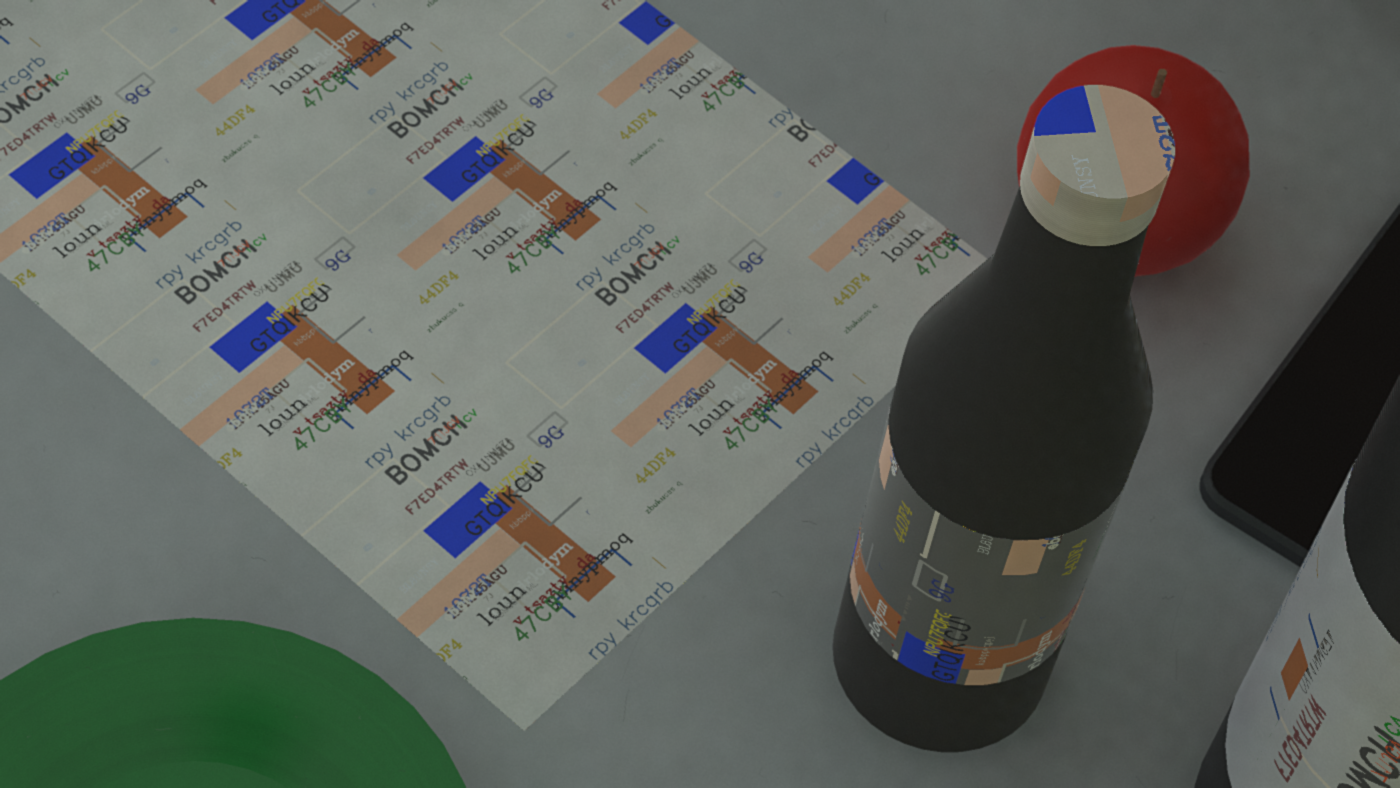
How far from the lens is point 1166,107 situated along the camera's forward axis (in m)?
0.847

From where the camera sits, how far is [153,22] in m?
0.914

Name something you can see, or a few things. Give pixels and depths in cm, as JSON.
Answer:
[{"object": "bottle", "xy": [1008, 442], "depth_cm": 67.8}]

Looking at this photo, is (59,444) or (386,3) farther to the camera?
(386,3)

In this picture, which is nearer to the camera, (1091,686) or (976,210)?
(1091,686)

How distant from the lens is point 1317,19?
0.953 meters

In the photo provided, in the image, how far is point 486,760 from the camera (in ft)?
2.588

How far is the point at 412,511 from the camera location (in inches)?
32.59

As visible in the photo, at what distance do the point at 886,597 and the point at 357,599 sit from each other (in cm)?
15.3

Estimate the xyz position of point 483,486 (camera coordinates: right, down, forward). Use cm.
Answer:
(-6.1, 2.6, 83.4)

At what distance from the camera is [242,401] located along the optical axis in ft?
2.765

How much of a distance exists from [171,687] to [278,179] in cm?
17.8

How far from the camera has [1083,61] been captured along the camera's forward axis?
34.14 inches

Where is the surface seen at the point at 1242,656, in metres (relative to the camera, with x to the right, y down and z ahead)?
(0.151, 0.073, 0.825)

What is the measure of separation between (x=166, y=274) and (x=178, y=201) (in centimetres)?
2.6

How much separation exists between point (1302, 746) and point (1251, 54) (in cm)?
30.4

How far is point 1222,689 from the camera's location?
2.685 feet

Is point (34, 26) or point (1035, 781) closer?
point (1035, 781)
